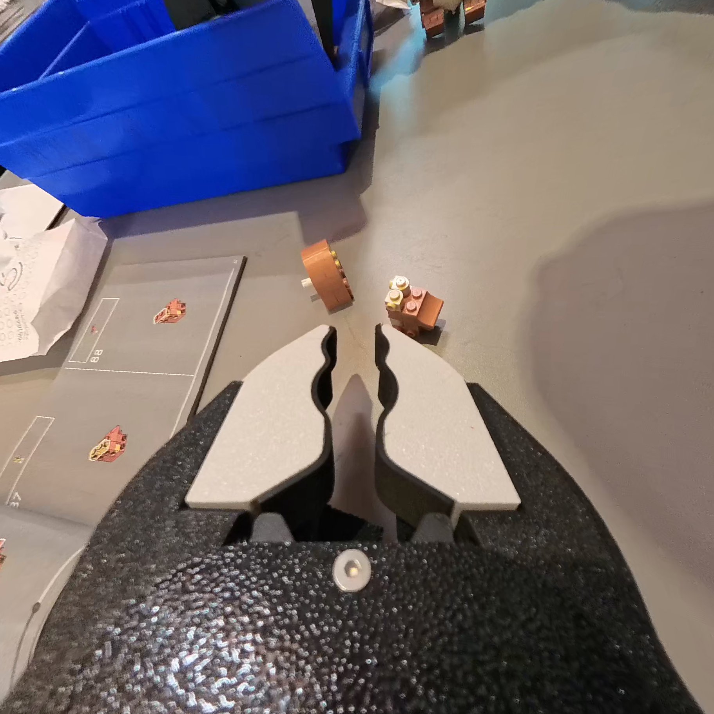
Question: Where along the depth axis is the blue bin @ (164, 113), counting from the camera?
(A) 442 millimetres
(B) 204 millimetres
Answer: B

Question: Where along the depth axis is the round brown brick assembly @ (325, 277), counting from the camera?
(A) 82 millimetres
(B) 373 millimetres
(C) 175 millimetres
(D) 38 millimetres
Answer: C

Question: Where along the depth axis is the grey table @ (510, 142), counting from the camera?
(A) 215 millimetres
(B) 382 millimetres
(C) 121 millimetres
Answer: A

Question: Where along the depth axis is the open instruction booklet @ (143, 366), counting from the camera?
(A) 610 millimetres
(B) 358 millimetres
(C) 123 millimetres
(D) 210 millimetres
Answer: D

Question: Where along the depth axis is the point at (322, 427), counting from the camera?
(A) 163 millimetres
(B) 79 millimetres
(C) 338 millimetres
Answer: B

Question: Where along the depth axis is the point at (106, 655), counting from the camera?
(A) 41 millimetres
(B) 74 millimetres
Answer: A

